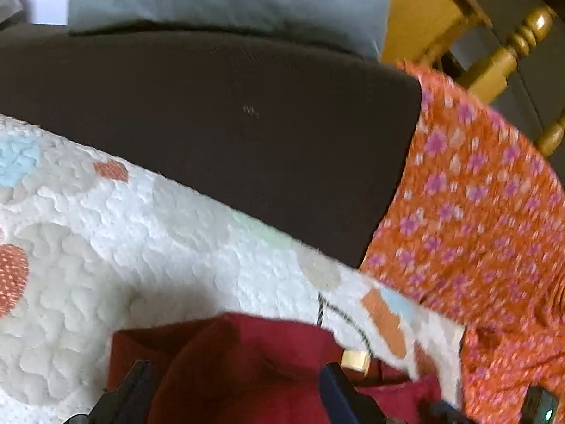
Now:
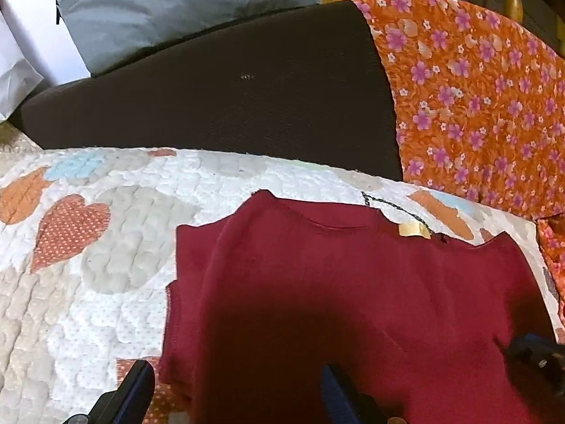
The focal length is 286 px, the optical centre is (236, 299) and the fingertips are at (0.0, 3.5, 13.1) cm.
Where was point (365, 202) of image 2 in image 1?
[319, 312]
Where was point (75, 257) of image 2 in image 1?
out of view
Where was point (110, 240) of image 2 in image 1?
[25, 316]
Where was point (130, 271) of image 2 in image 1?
[48, 374]
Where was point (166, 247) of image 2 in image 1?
[93, 349]
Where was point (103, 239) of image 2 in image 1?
[16, 313]
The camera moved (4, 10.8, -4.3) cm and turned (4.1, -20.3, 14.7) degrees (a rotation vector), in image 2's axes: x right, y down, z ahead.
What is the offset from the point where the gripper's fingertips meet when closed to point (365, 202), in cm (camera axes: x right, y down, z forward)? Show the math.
Same point in image 1: (319, 312)
Lens distortion: too large to triangulate
Depth ≈ 29.4 cm
Right of the camera ≈ 15.1 cm
Down from the camera ≈ -11.3 cm
From the fingertips = (right, down, depth) - fingertips = (15.1, -11.3, 29.4) - (0.0, 3.5, 13.1) = (15.1, -14.8, 16.3) cm
Between the fingers? no
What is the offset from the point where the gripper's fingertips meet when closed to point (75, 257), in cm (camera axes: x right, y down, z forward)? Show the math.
Same point in image 1: out of view, so can't triangulate
Depth ≈ 22.5 cm
Right of the camera ≈ -14.4 cm
Down from the camera ≈ -3.7 cm
From the fingertips = (right, down, depth) - fingertips = (-14.4, -3.7, 22.5) - (0.0, 3.5, 13.1) = (-14.4, -7.2, 9.4) cm
Between the fingers? no
